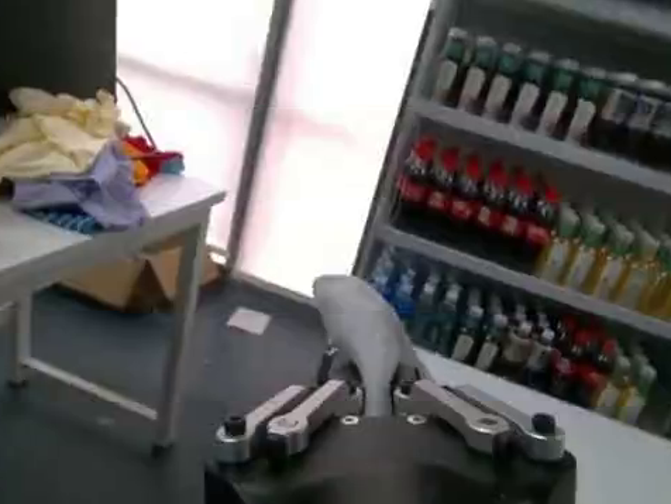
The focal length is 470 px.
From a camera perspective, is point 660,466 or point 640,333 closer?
point 660,466

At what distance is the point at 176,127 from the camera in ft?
7.01

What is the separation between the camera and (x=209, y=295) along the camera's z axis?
2094mm

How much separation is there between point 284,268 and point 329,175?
492 mm

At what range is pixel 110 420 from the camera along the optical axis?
1325 mm

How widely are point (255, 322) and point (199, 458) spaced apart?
2.423 feet

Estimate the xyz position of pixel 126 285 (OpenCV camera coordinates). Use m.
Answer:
(-0.777, 0.127, 1.739)

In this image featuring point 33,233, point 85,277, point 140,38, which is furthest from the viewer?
point 140,38

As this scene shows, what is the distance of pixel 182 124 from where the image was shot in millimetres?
2126

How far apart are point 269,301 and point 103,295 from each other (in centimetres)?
70.3

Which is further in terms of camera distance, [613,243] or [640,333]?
[640,333]

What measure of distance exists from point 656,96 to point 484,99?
42.5 cm

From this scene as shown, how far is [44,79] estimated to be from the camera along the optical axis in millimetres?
883

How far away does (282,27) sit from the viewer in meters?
1.90

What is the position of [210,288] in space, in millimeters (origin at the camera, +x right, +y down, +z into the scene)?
(-573, 170, 2150)

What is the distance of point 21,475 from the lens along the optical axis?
111.9 cm

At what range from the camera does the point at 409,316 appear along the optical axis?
55.02 inches

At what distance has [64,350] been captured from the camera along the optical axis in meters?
1.54

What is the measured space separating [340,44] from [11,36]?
127.8 cm

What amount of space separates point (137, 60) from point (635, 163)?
1.99m

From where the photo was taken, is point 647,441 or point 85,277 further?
point 85,277

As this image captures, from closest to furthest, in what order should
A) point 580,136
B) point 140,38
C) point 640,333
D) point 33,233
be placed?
point 33,233
point 580,136
point 640,333
point 140,38

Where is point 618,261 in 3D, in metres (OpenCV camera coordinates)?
(0.761, 0.027, 1.225)
